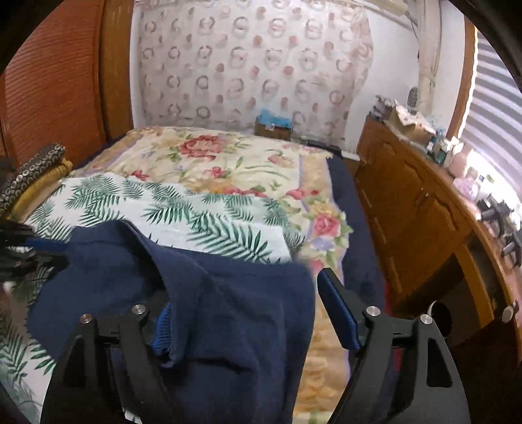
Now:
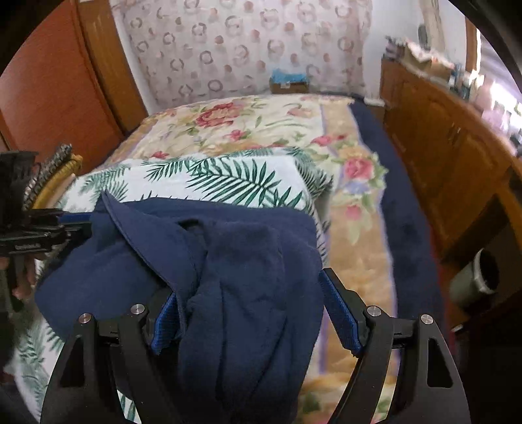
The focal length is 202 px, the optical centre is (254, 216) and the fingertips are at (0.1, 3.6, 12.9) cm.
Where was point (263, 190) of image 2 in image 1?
[257, 257]
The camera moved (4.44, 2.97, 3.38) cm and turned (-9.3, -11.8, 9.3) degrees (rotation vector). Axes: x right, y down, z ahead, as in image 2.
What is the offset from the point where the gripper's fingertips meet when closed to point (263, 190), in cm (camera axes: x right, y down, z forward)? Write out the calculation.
In image 1: (257, 257)
Lens distortion: small
Without the rotation = (257, 257) rotated by (9.3, 11.8, -9.3) degrees = (303, 220)
Disparity in x = 303 - 263 = 40 px
Pixels from centre = 303 - 254 = 49 px
Depth = (focal length · move right - pixels from centre · move ahead) / disparity = (202 · 4.44 - 49 · 3.38) / 40 = (896.88 - 165.62) / 40 = 731.26 / 40 = 18.3 cm
Right of the camera = (x - centre x) · depth / focal length = (263 - 254) · 18.3 / 202 = 0.8 cm
Down from the camera = (y - centre y) · depth / focal length = (190 - 216) · 18.3 / 202 = -2.4 cm
Offset = (right, down, depth) - fingertips = (0.8, -2.4, 18.3) - (0.1, 3.6, 12.9) = (0.7, -6.0, 5.4) cm
Would the fingertips close on that exact spot? no
